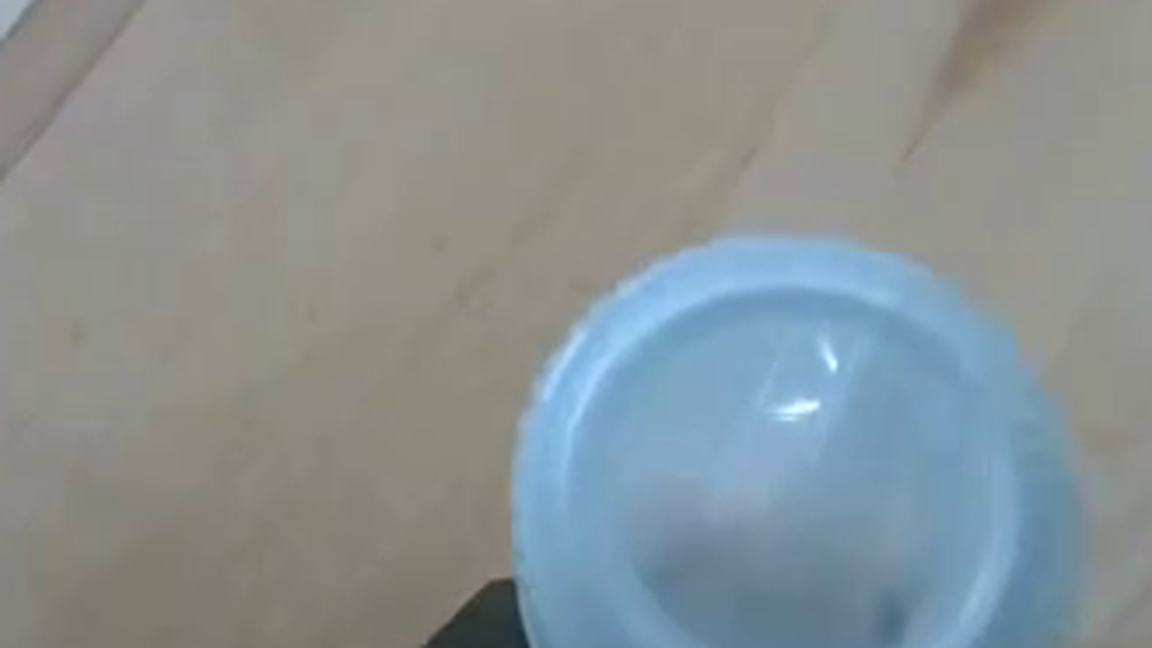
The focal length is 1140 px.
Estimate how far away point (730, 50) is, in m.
0.158
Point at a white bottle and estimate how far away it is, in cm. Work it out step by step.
Position in the image: (800, 520)
Edge pixels: (516, 520), (1076, 520)
Apparent span = 1076 - 516 = 560 px
True span: about 3.8 cm
Depth = focal length * true span / apparent span = 1140 * 3.8 / 560 = 7.7 cm
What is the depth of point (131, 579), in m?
0.135
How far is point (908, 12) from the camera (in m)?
0.161
